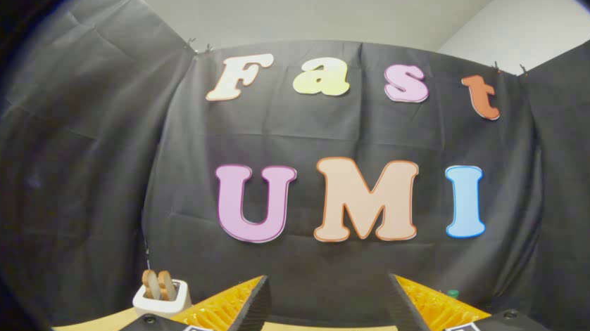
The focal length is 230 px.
Of the point at (x=344, y=308) and the point at (x=284, y=72), the lower depth value goes to the point at (x=344, y=308).
In this image, the depth of the point at (x=322, y=301) is roughly 62.9 cm.
In the real scene, the point at (x=500, y=116) and the point at (x=284, y=72) are separated by 99.4 cm, point to point.
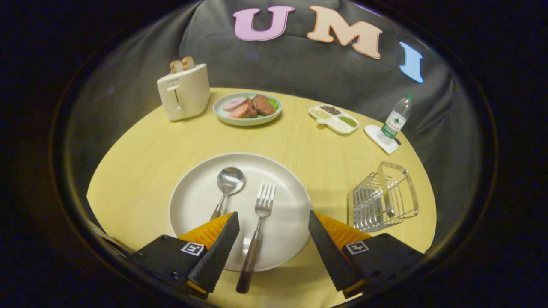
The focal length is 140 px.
Of the toaster seen at (x=183, y=91) and the fork seen at (x=257, y=222), the lower depth value goes to the fork.
In this image, the depth of the divided tray seen at (x=334, y=119) is roughly 42.0 cm.
In the real scene, the toaster seen at (x=183, y=91) and the divided tray seen at (x=334, y=119) are separated by 47.2 cm, point to point.
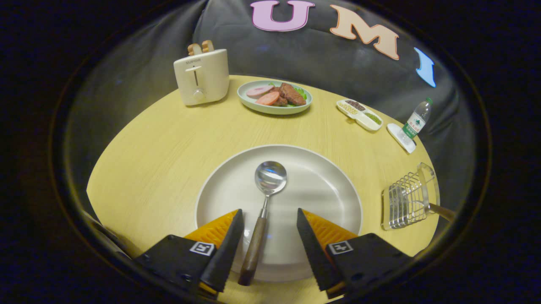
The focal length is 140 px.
Of the point at (x=318, y=240) and the spoon seen at (x=263, y=211), the lower depth value goes to the point at (x=318, y=240).
In this image, the depth of the plate seen at (x=321, y=185) is roughly 19.6 cm.
In the real scene, the point at (x=286, y=213) and the plate seen at (x=321, y=185) are separated by 7.1 cm, point to point.
